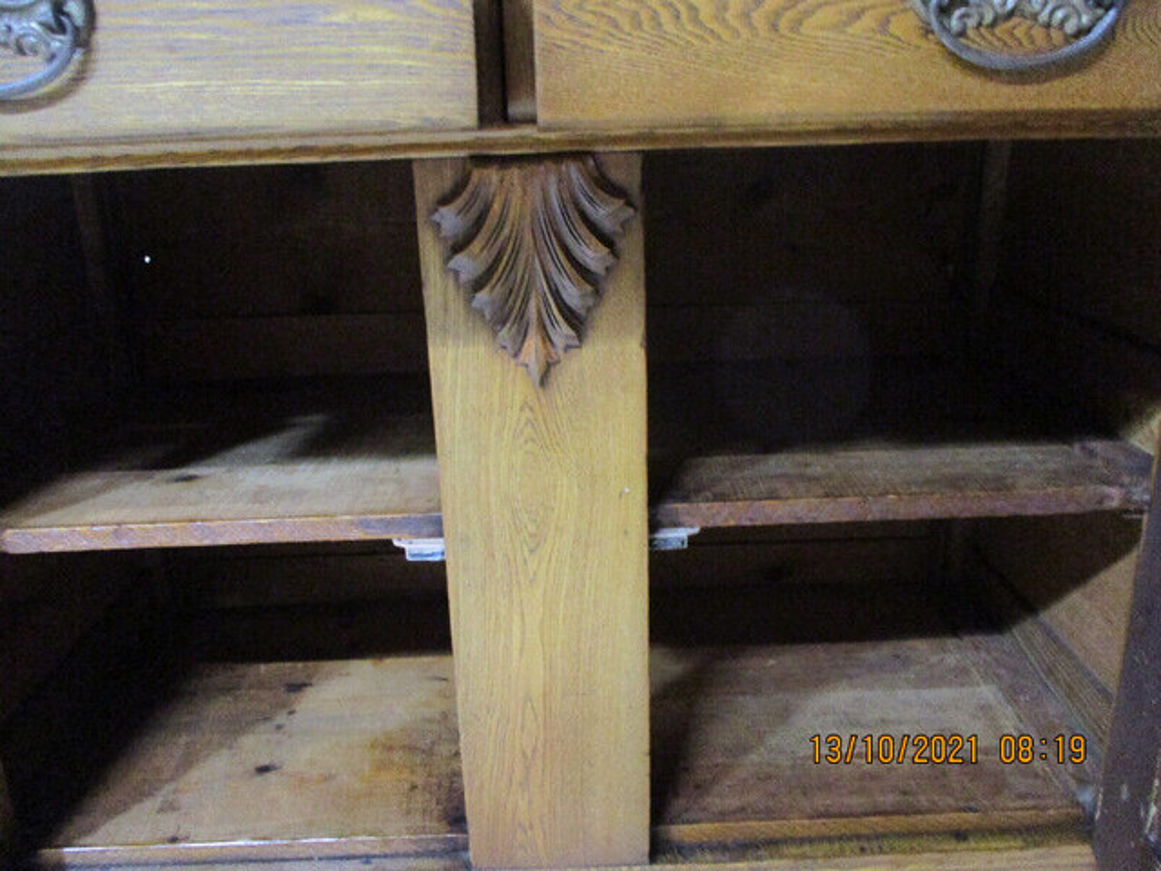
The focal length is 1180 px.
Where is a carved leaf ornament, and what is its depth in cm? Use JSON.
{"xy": [534, 251], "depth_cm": 75.0}
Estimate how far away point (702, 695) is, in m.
1.112
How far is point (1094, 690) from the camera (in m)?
1.035
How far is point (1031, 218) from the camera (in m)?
1.105
